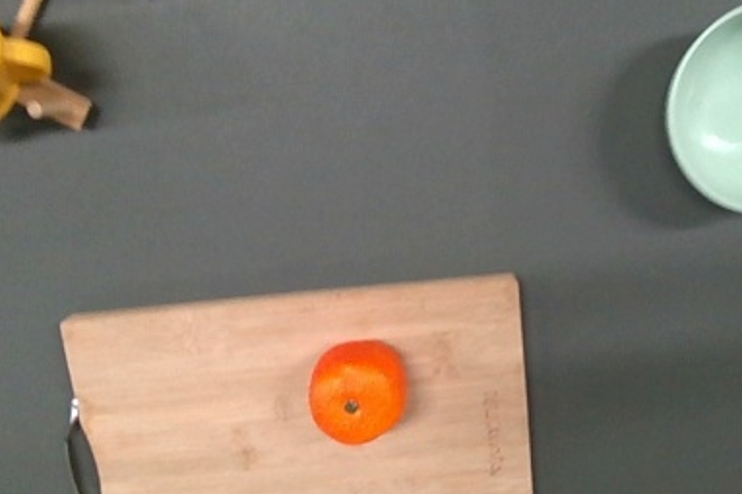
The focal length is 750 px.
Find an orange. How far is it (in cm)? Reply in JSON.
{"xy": [359, 384], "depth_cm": 49.6}
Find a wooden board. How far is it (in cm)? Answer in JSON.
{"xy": [190, 390], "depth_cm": 55.4}
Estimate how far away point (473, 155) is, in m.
0.535
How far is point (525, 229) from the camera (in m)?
0.547
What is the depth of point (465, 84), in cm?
52.4
